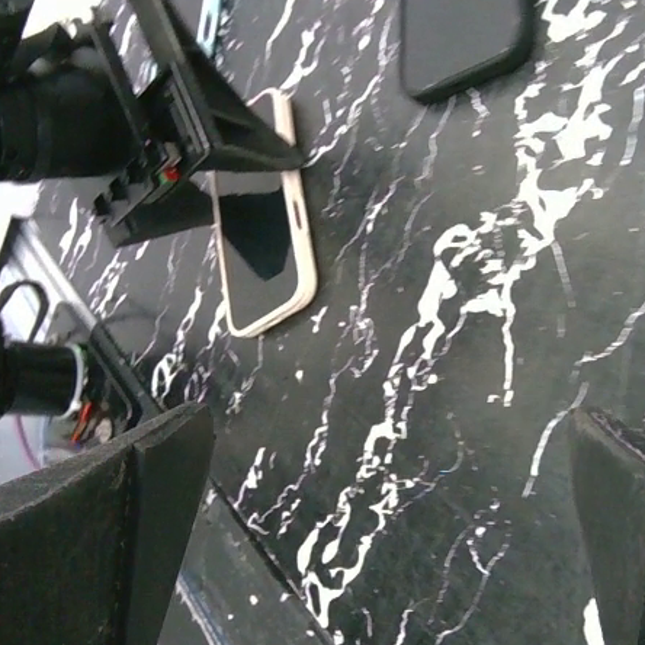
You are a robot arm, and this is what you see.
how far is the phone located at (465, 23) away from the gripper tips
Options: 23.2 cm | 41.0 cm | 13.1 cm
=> 23.2 cm
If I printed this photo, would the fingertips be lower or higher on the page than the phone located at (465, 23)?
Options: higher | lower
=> lower
